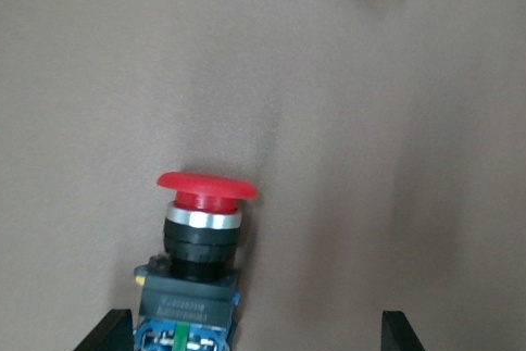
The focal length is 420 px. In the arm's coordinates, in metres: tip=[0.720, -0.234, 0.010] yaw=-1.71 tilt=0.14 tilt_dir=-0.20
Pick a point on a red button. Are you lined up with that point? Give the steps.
Red button: pixel (208, 193)
Going straight down, the gripper lands at: (261, 304)
Gap right in the picture ~ -0.018 m
Gap up in the picture ~ 0.049 m
Picture right, in the arm's axes = (cos(yaw), sin(yaw)) = (cos(-1.71), sin(-1.71)) = (-0.139, -0.990)
Picture up, in the arm's axes = (-sin(yaw), cos(yaw)) = (0.990, -0.139)
Move = gap right * picture right + gap up * picture up = -0.018 * (-0.139, -0.990) + 0.049 * (0.990, -0.139) = (0.051, 0.011) m
New position = tip + move = (0.720, -0.234) + (0.051, 0.011) = (0.771, -0.223) m
Length of the move = sqrt(0.051**2 + 0.011**2) = 0.052 m
Lined up (within 0.02 m)? 0.052 >= 0.02, so no
